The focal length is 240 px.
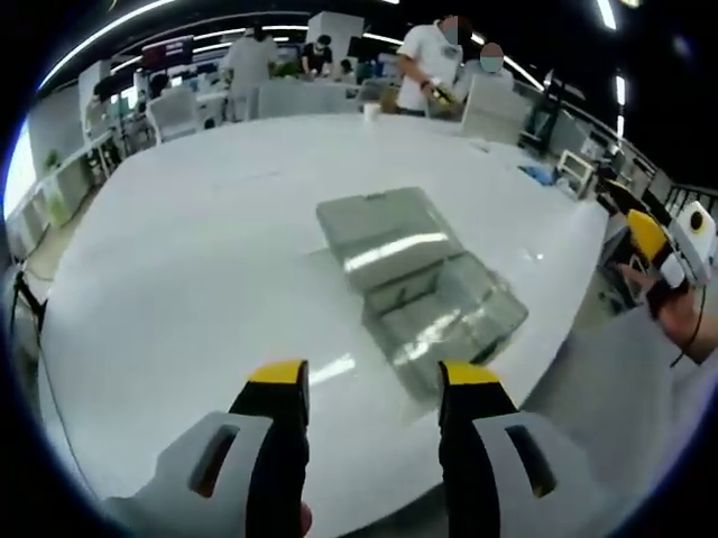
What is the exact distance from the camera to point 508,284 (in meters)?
0.33

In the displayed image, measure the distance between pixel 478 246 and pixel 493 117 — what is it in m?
1.10

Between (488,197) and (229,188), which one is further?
(488,197)

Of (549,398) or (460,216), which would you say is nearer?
(549,398)

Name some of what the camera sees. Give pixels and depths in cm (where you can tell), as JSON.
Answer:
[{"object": "white desk", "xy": [202, 258], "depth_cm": 27.7}, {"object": "small white cup", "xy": [370, 111], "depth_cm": 88.6}, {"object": "clear plastic fixture", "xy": [422, 287]}]

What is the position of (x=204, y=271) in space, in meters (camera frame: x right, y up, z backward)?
(-0.217, -0.015, -0.262)

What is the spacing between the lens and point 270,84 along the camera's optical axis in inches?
31.43

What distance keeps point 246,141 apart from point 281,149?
0.560ft

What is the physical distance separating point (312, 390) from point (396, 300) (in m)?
0.13

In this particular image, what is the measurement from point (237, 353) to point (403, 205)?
0.27 metres

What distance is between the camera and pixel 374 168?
1.770 ft

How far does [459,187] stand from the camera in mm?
545

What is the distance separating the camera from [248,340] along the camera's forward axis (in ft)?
0.70

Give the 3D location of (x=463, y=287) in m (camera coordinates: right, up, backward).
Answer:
(0.114, -0.032, -0.270)

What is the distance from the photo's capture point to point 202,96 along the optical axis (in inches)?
69.01

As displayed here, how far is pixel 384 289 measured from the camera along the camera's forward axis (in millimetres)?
241

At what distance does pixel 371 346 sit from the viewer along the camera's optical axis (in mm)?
234

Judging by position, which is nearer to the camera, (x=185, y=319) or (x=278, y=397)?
(x=278, y=397)
